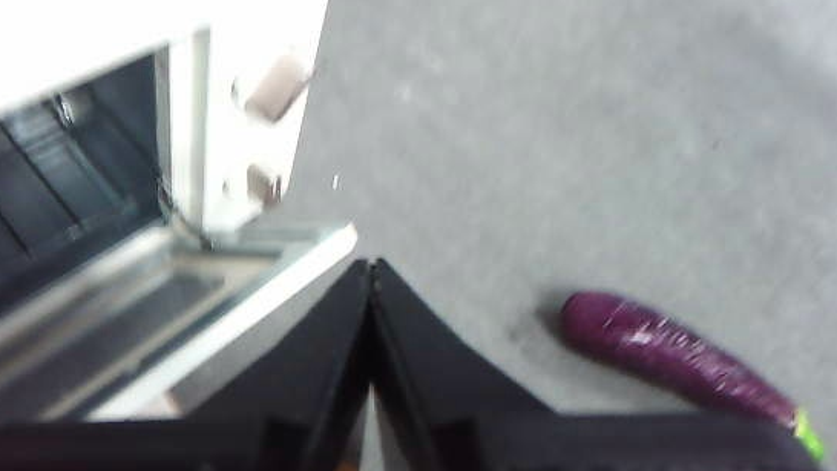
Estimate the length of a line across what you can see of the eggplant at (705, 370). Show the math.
Physical size: about 16.2 cm
Edges: (563, 306), (805, 415)
Size in pixels = sqrt((805 - 563)^2 + (415 - 306)^2) = 265 px
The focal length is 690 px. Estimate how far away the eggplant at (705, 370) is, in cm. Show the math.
Depth = focal length * physical size / size in pixels = 690 * 16.2 / 265 = 42.2 cm
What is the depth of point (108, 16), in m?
0.242
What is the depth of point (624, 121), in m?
0.571
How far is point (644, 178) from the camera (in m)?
0.537
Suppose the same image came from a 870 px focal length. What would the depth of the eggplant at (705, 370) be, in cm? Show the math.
Depth = focal length * physical size / size in pixels = 870 * 16.2 / 265 = 53.2 cm
